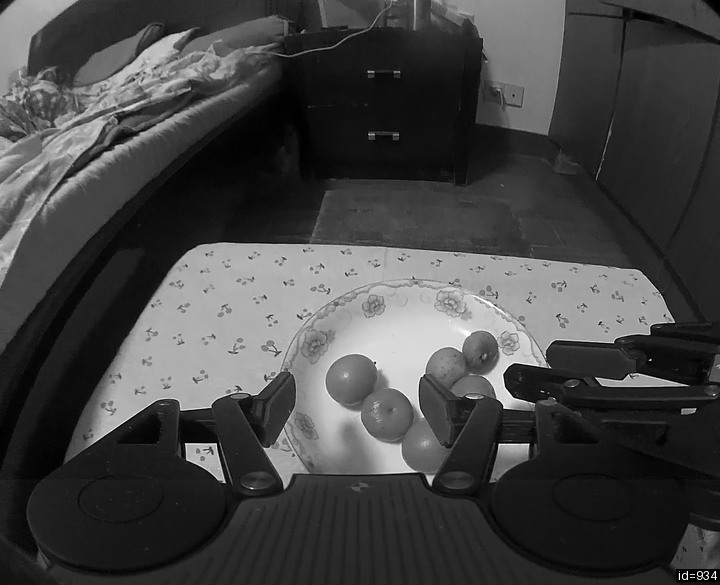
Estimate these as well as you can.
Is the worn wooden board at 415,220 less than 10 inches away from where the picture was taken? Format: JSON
{"estimate": false}
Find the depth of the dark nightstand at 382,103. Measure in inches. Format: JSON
{"estimate_in": 34.2}
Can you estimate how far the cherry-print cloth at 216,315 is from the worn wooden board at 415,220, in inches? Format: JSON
{"estimate_in": 10.6}
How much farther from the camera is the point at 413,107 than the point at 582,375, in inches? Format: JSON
{"estimate_in": 29.5}
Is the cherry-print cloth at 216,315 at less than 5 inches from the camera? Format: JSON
{"estimate": false}
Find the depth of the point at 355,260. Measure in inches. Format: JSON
{"estimate_in": 13.5}
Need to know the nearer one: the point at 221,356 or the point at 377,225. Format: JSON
{"estimate": "point at 221,356"}
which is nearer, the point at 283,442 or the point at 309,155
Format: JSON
{"estimate": "point at 283,442"}
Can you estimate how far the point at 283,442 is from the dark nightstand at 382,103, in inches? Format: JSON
{"estimate_in": 36.8}
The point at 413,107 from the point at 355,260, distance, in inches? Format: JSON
{"estimate_in": 29.5}
